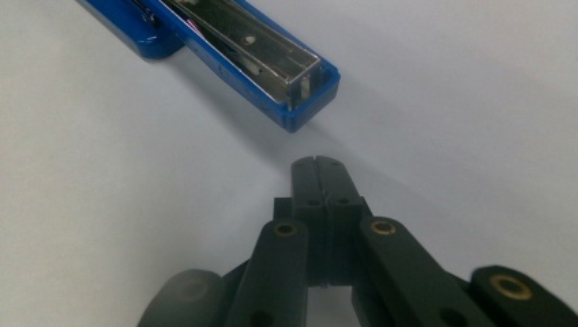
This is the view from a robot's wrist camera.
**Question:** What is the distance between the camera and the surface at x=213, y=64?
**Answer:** 10.8 cm from the camera.

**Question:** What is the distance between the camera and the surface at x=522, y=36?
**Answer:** 13.6 cm from the camera.

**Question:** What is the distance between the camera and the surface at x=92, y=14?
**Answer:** 15.3 cm from the camera.

